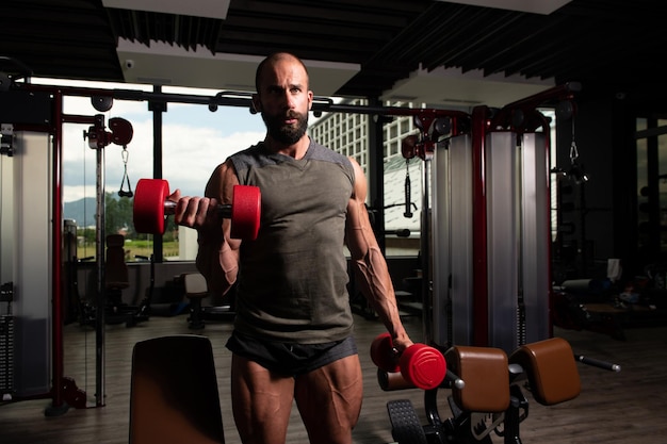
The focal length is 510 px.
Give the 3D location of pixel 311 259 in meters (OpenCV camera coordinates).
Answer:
(-0.06, 0.10, 1.30)

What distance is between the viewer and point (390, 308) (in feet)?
4.71

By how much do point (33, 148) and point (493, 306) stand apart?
9.74 feet

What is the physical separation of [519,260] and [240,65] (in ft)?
11.0

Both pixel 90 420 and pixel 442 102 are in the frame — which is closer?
pixel 90 420

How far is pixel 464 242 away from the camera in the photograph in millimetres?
3504

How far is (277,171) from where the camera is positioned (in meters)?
1.31

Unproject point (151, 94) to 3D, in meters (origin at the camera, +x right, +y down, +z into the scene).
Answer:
(-1.09, -0.77, 3.04)

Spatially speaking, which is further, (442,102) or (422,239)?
(442,102)

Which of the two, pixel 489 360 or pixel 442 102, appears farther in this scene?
pixel 442 102

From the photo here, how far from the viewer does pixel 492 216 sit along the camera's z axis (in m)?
3.38

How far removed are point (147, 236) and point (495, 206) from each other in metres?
4.76

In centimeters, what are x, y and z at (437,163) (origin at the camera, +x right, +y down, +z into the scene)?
(78, -44, 380)

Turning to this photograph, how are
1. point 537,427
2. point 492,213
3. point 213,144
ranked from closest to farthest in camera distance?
point 537,427, point 492,213, point 213,144

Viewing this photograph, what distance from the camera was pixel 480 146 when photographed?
3387 millimetres

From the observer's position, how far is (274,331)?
128 cm

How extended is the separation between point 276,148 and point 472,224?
7.75 feet

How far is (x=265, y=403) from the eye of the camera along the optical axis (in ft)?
4.27

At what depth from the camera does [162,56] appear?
4.82m

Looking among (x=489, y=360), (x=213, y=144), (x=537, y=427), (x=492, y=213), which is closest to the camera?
(x=489, y=360)

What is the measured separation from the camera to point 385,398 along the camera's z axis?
3.24m

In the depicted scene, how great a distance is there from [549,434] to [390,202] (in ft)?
14.9

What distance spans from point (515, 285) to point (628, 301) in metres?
2.75
